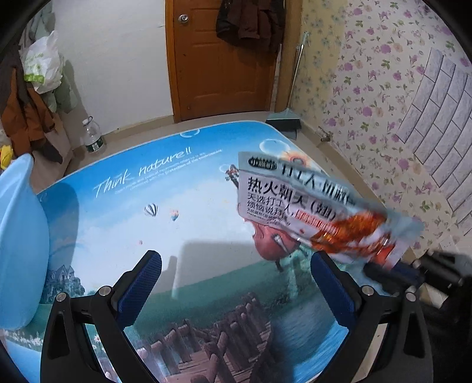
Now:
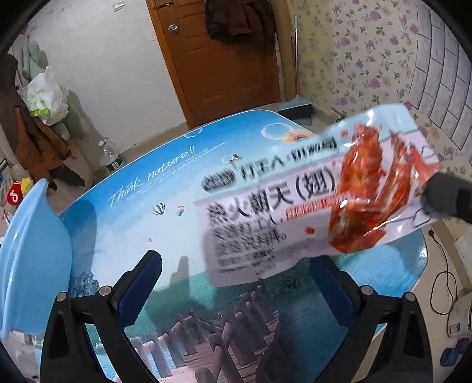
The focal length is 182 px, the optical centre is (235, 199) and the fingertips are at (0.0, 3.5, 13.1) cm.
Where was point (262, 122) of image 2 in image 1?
[260, 136]
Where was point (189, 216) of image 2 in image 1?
[184, 223]
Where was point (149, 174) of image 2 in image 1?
[140, 169]
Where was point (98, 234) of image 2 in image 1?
[81, 226]
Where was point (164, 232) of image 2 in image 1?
[156, 237]
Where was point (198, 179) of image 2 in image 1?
[194, 185]
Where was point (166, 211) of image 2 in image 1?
[159, 214]
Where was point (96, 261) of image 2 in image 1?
[78, 256]
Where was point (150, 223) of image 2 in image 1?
[140, 224]
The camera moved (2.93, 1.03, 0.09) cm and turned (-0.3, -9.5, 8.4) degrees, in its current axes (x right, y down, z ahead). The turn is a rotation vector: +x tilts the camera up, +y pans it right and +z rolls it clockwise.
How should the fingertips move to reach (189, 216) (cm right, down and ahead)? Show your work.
In image 1: (184, 223)
Lens distortion: small
With the camera's turn undone = (184, 223) rotated by (0.3, 9.5, -8.4) degrees = (219, 226)
Disparity in x = 219 - 189 = 30 px
Pixels from centre = 219 - 235 = -16 px
Depth = (focal length * move right - pixels from centre * move ahead) / disparity = (182 * 2.93 - (-16) * 0.09) / 30 = (533.26 - (-1.44)) / 30 = 534.7 / 30 = 17.8 cm
Right of the camera = (x - centre x) * depth / focal length = (189 - 235) * 17.8 / 182 = -4.5 cm
Down from the camera = (y - centre y) * depth / focal length = (216 - 199) * 17.8 / 182 = 1.7 cm
Offset = (right, down, depth) - fingertips = (-4.5, 1.7, 17.8) - (0.0, 3.5, 13.1) = (-4.5, -1.8, 4.7) cm
Between the fingers? no
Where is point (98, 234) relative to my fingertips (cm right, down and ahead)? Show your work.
In image 1: (81, 226)
Lens distortion: too large to triangulate
Depth by eye: about 18.9 cm
Right of the camera: about -18.4 cm
Down from the camera: about 4.8 cm
Offset = (right, down, depth) - fingertips = (-18.4, 4.8, 18.9) - (0.0, 3.5, 13.1) = (-18.4, 1.3, 5.8) cm
Between the fingers? no
